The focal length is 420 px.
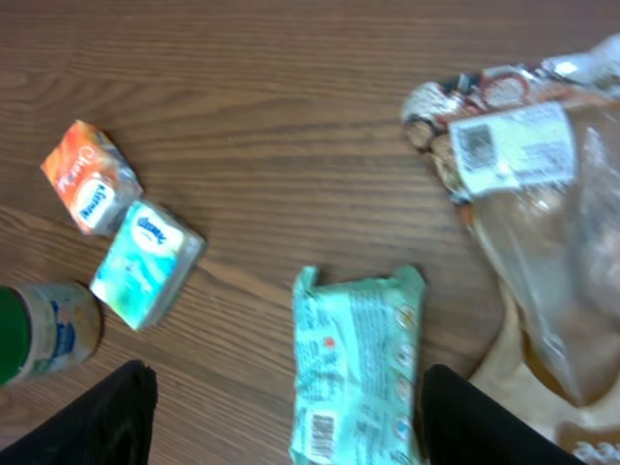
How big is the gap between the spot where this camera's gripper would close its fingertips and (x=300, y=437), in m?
0.166

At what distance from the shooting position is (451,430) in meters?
0.079

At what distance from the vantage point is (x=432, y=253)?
0.792 feet

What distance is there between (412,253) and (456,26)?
5.31 inches

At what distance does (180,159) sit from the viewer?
30.6 cm

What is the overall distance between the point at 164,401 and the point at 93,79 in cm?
26.5

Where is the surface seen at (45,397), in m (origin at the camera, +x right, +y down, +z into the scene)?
(-0.220, 0.137, 0.339)

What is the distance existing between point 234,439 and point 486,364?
6.61 inches

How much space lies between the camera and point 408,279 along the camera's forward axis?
0.220 m

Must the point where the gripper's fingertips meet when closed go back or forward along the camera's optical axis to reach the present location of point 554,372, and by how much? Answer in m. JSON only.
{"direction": "forward", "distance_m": 0.089}

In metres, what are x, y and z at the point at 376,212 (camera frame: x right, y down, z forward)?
(0.040, -0.012, 0.254)

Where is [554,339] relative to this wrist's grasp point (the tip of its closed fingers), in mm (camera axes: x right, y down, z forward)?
(112, 13, 94)

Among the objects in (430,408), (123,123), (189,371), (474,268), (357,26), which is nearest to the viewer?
(430,408)

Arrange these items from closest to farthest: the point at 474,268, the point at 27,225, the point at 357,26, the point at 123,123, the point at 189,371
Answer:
the point at 474,268 → the point at 357,26 → the point at 189,371 → the point at 123,123 → the point at 27,225

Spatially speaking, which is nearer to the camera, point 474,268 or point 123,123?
point 474,268

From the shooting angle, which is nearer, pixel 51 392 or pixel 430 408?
pixel 430 408

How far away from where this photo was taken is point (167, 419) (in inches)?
11.68

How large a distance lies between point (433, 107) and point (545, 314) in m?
0.114

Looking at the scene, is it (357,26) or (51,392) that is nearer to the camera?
(357,26)

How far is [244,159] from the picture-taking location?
0.288m

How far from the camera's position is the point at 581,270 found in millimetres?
193

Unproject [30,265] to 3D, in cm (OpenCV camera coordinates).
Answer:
(-24.4, 2.9, 35.5)

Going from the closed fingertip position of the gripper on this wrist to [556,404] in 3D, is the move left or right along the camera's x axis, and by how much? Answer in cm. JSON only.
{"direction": "right", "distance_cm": 10.8}

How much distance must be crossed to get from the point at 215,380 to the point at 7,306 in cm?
14.0

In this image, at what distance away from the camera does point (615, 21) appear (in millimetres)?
218

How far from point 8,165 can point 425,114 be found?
0.371 meters

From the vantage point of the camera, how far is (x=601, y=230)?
189 millimetres
